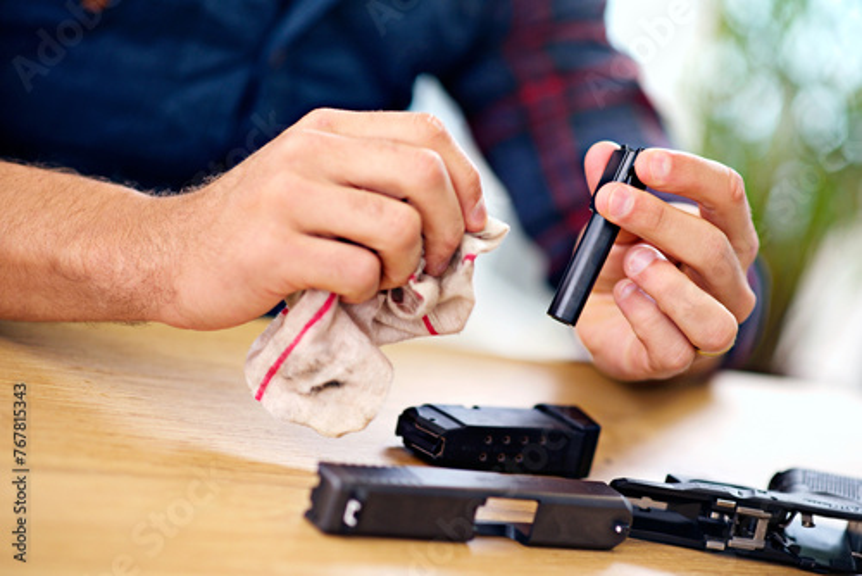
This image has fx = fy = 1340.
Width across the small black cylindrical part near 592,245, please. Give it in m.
0.016 m.
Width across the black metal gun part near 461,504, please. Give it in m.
0.028 m.
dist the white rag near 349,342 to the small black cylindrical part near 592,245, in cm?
15.2 cm.
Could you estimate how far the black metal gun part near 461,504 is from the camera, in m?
0.581 m.
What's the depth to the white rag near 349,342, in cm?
64.1 cm.
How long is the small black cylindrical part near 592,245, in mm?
98 mm.
